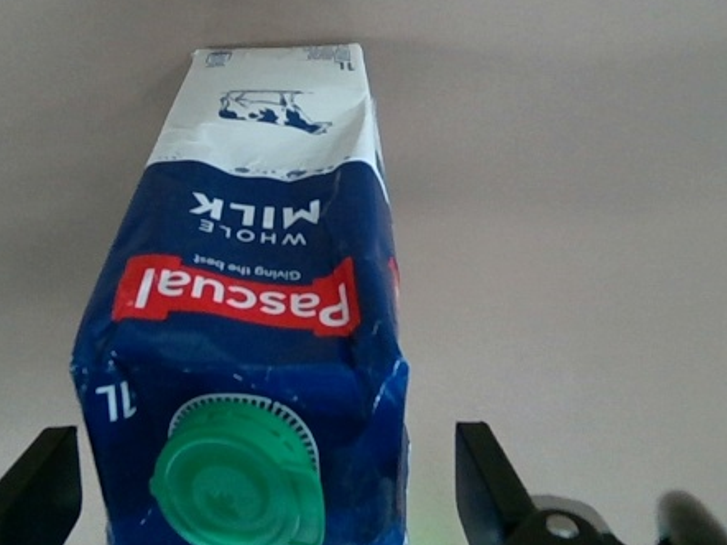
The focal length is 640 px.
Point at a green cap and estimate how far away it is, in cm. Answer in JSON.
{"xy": [234, 486], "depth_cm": 11.9}
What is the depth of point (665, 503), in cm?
42.7
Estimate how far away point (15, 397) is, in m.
0.388
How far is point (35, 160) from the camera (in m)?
0.312
